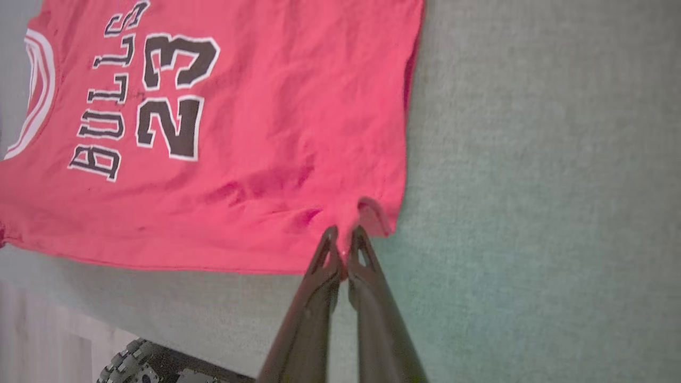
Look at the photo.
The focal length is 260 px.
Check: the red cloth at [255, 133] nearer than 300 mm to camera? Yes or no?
Yes.
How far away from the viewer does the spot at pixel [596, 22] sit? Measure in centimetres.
12.3 cm.
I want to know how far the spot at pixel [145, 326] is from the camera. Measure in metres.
0.247 m.
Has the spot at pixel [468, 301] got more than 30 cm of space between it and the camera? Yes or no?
No.
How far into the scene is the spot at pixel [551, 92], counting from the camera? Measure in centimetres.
13.0 cm.
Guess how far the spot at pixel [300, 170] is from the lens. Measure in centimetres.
16.6 cm.
